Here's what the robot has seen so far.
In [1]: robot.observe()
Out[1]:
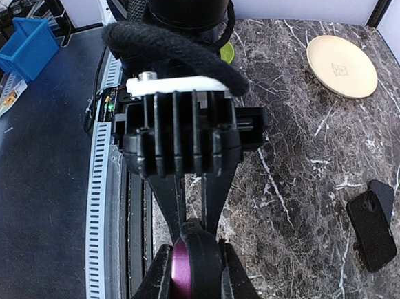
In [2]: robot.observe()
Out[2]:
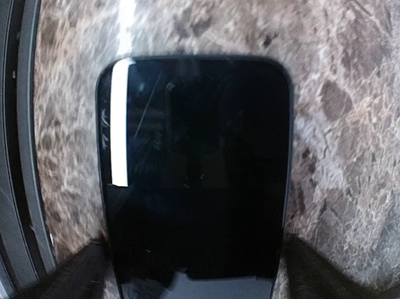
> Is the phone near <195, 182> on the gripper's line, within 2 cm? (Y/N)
N
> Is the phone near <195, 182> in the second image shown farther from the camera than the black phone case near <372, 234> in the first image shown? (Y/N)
N
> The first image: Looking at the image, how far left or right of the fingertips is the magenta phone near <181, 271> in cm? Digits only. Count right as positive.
-0.5
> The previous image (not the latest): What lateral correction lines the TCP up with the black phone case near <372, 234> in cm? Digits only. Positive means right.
+32.5
